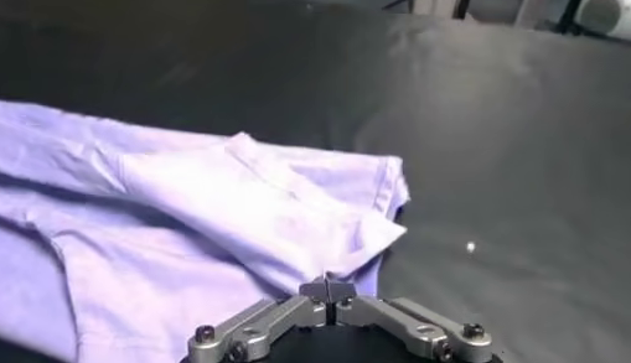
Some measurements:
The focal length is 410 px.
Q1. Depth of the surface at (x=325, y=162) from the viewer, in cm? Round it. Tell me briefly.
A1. From the viewpoint of this photo, the surface at (x=325, y=162) is 31cm away.

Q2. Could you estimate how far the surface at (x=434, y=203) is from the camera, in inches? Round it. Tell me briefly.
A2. Measured from the camera, the surface at (x=434, y=203) is 12in away.

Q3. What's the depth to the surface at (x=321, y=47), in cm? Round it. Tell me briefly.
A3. The surface at (x=321, y=47) is at a depth of 48cm.

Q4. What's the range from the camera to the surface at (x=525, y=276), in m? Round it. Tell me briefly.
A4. Seen from the camera, the surface at (x=525, y=276) lies at a depth of 0.27m.

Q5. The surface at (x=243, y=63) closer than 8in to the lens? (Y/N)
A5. N

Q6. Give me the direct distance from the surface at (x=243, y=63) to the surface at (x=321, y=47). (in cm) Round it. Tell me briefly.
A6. distance from the surface at (x=243, y=63) to the surface at (x=321, y=47) is roughly 10cm

